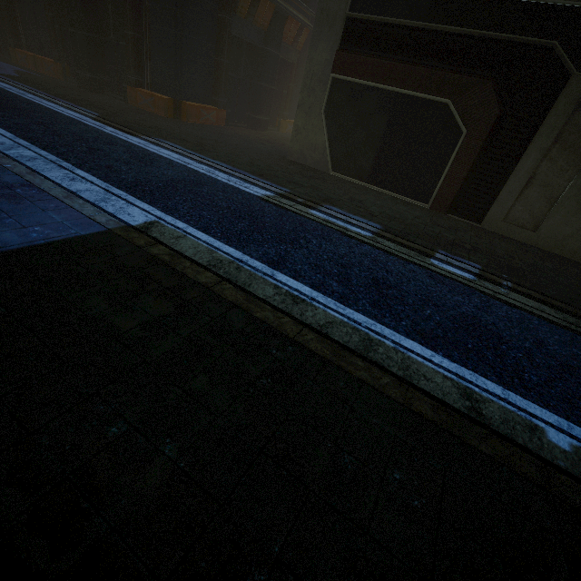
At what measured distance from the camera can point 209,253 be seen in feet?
14.2

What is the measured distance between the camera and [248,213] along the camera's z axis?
6109mm

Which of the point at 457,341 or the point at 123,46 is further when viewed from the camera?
the point at 123,46

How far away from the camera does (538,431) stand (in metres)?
2.89

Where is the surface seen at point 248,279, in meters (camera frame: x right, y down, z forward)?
(-0.58, -0.16, 4.01)

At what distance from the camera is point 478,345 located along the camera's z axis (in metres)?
3.94

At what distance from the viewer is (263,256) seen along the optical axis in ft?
15.3

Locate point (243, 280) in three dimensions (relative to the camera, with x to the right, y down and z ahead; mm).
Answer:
(-639, -130, 3973)

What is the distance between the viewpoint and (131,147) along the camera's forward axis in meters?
8.42

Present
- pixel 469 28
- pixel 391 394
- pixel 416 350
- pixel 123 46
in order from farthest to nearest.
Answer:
pixel 123 46
pixel 469 28
pixel 416 350
pixel 391 394

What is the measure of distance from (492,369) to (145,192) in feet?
21.3

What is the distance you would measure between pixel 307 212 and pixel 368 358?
4.68 m

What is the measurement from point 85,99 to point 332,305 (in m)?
16.8

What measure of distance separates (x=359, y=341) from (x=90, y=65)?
20.8 meters

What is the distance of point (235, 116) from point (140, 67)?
212 inches

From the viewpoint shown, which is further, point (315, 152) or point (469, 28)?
point (315, 152)

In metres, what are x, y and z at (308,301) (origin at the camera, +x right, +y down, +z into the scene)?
(0.24, 0.15, 3.88)

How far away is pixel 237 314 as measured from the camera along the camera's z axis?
3.33 metres

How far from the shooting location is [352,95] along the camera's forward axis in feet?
34.8

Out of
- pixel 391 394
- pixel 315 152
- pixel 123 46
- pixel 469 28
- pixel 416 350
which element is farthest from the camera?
pixel 123 46

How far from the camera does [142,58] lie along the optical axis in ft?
47.9

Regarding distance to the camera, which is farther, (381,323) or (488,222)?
(488,222)

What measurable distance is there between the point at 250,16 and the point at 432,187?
13343 millimetres
